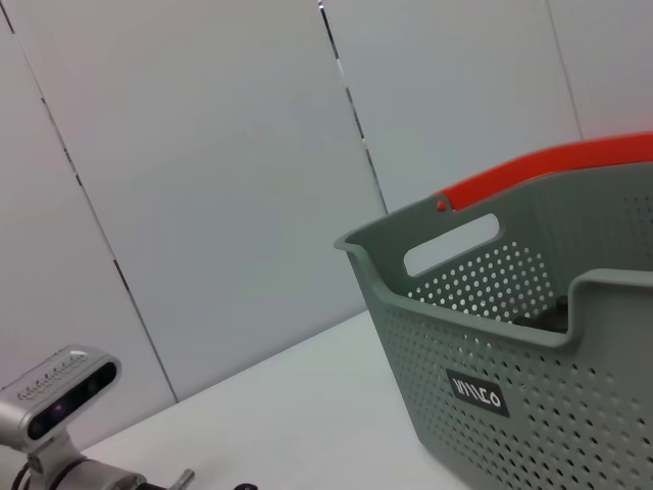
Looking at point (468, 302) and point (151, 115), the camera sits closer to point (468, 302).
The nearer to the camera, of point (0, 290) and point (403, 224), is point (403, 224).
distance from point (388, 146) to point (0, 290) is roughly 54.5 cm
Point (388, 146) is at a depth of 88.8 cm.
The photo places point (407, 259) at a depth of 94.7 cm.
